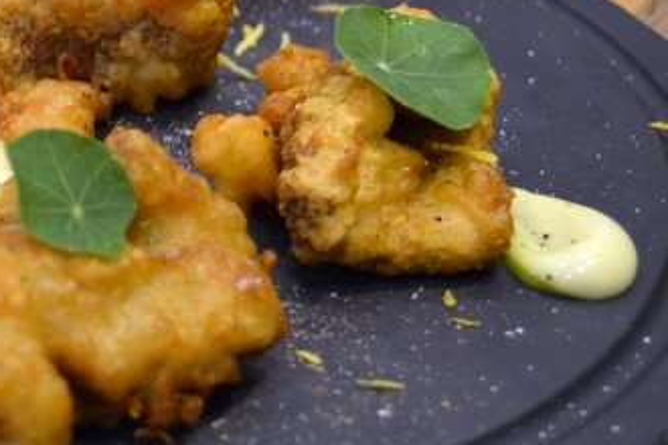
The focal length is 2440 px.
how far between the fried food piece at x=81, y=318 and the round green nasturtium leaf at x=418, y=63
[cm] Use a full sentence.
The actual distance between the fried food piece at x=81, y=318 and the round green nasturtium leaf at x=418, y=63 is close to 10.9 centimeters.
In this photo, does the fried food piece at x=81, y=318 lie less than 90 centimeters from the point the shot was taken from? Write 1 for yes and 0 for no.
1
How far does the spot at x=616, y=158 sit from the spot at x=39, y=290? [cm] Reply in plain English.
Straight-line distance, the spot at x=39, y=290 to the spot at x=616, y=158: 15.7 centimeters.
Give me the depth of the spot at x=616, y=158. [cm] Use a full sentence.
The camera is separated from the spot at x=616, y=158 by 53.2 centimeters.
